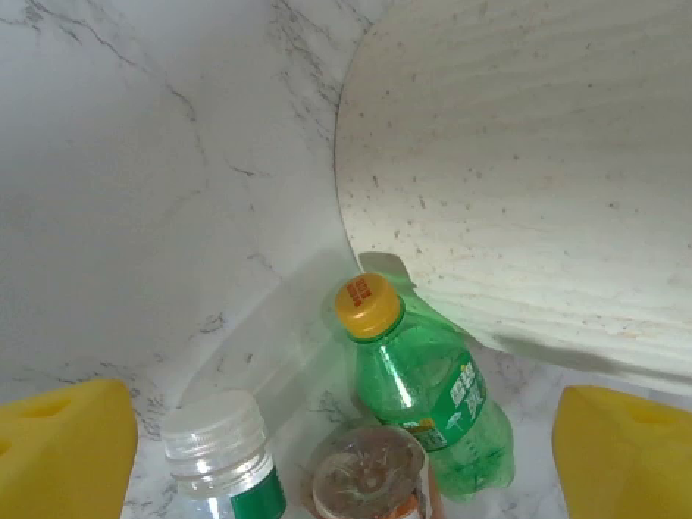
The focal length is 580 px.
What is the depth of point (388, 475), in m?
0.270
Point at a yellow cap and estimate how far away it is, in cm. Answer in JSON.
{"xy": [368, 305], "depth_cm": 27.1}
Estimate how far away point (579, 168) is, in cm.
21.0
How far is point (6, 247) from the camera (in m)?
0.197
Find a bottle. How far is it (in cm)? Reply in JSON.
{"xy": [417, 378], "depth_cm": 28.7}
